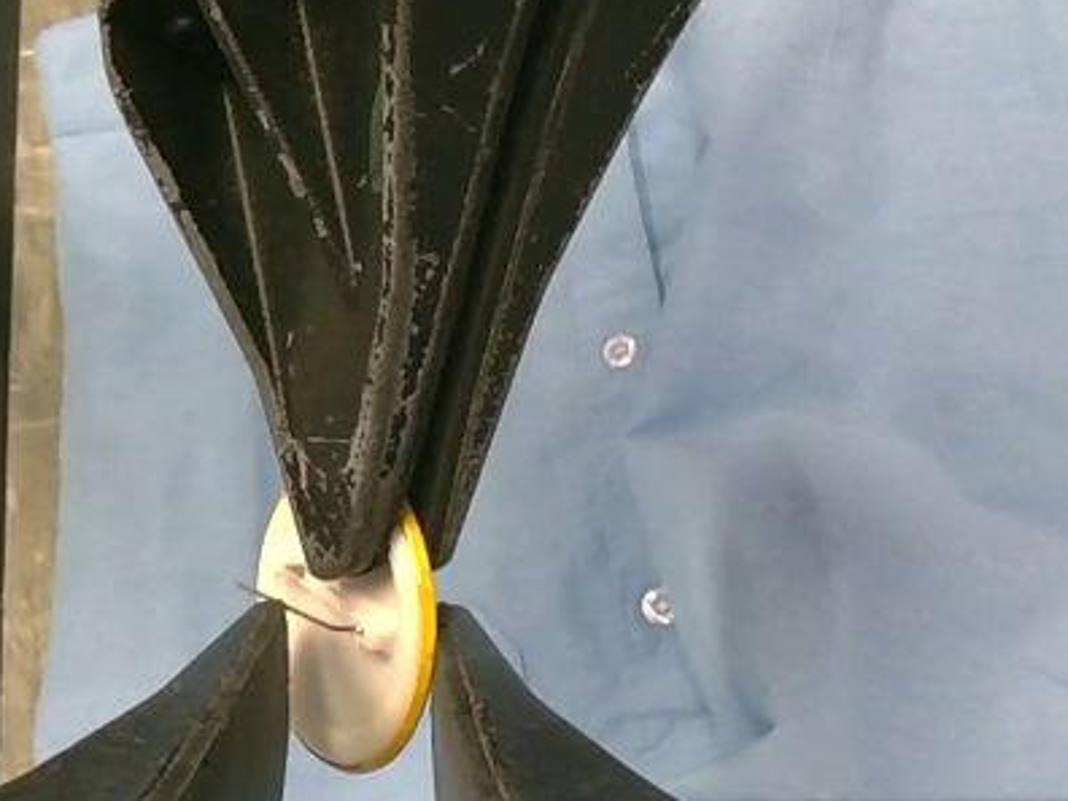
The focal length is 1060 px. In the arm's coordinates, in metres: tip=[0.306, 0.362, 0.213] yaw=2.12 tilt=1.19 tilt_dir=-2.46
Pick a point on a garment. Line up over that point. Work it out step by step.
Garment: at (853, 392)
Where the gripper would land: (352, 626)
Gap right in the image ≈ 0.087 m
Gap up in the image ≈ 0.094 m
Image right, in the arm's axes = (cos(yaw), sin(yaw)) = (cos(2.12), sin(2.12)) = (-0.522, 0.853)
Image up, in the arm's axes = (-sin(yaw), cos(yaw)) = (-0.853, -0.522)
Move = gap right · image right + gap up · image up = 0.087 · (-0.522, 0.853) + 0.094 · (-0.853, -0.522) = (-0.126, 0.025) m
Target = tip + move = (0.306, 0.362) + (-0.126, 0.025) = (0.180, 0.387) m
Length of the move = √((-0.126)² + 0.025²) = 0.128 m
Lined up to begin with (within 0.02 m)? 0.128 ≥ 0.02, so no
